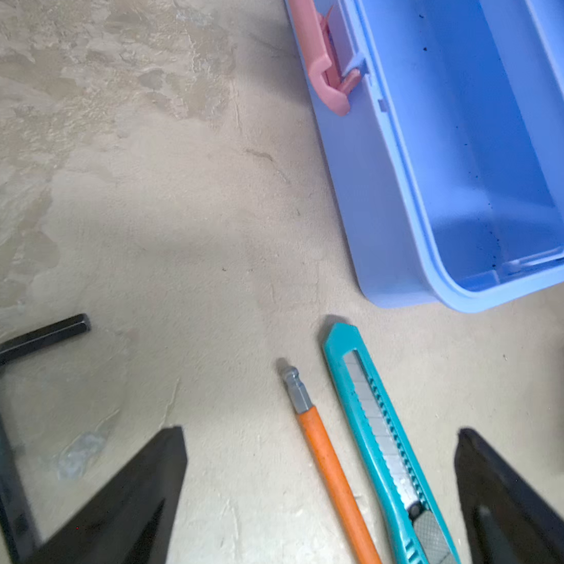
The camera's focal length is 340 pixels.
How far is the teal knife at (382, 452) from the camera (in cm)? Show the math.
Physical span ≈ 2.7 cm
Opposite edges: (363, 461), (409, 442)
Apparent span = √((409 - 363)² + (461 - 442)²) = 50 px
Depth = focal length · physical span / apparent span = 340 · 2.7 / 50 = 18.4 cm
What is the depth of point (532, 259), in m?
0.184
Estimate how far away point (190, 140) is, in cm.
19.7
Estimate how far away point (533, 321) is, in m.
0.270
